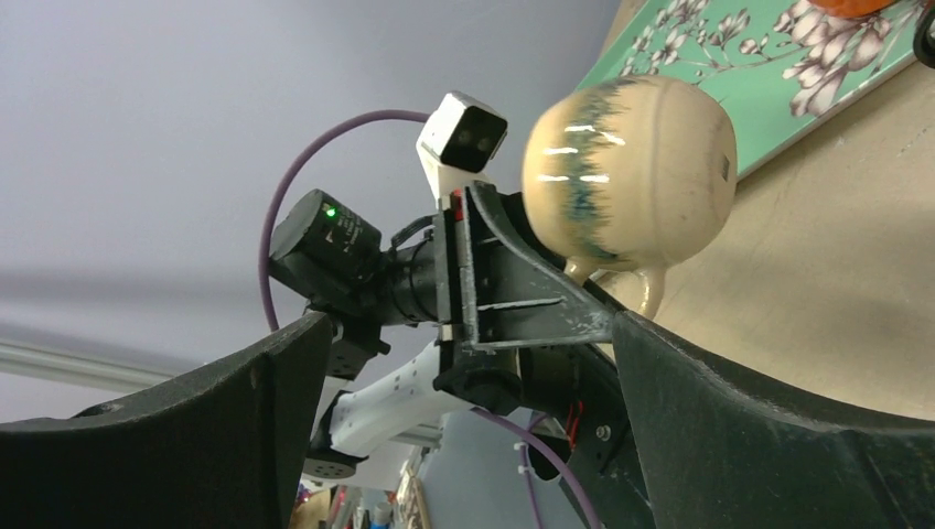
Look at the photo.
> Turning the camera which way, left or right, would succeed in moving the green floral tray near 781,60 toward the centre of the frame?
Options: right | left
right
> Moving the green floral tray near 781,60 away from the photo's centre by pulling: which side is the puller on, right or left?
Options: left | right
right
